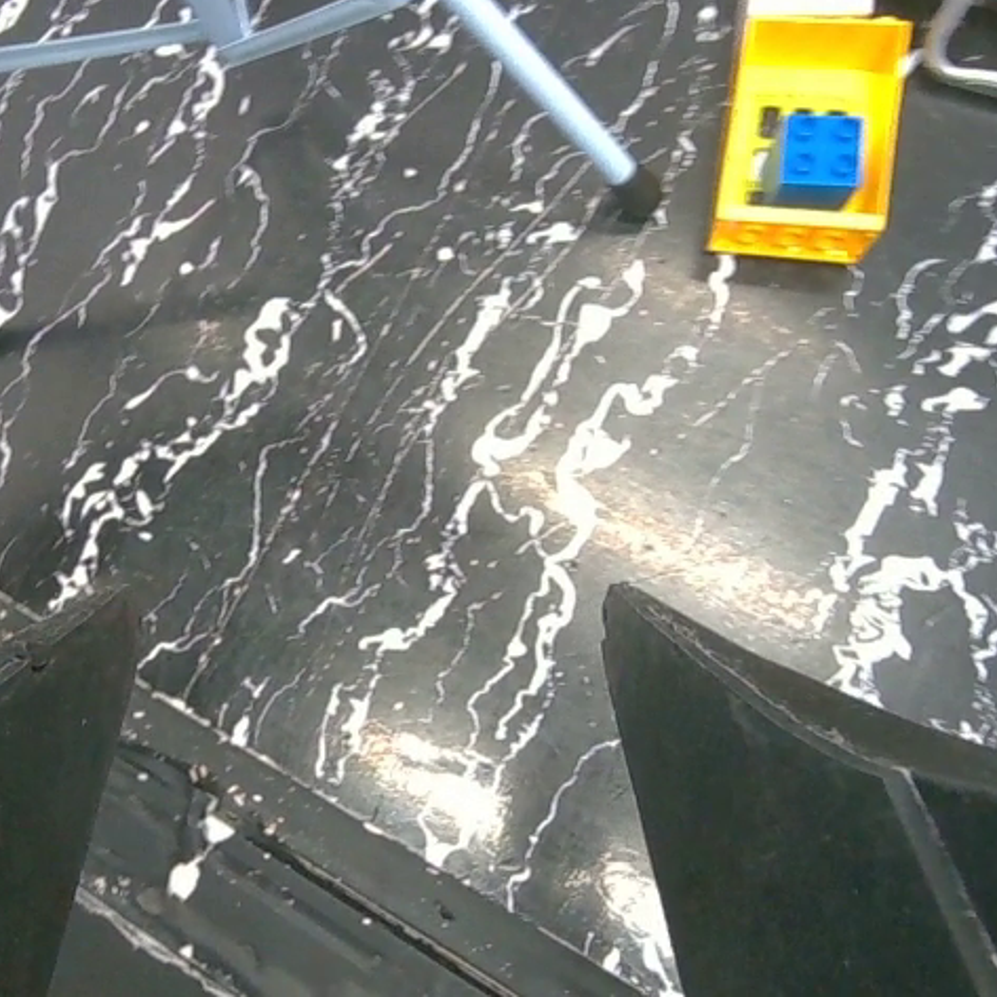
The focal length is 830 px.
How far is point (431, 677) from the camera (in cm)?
37.9
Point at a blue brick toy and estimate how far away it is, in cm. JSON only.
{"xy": [812, 173], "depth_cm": 34.1}
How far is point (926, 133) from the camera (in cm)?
37.2
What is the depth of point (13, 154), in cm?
46.7
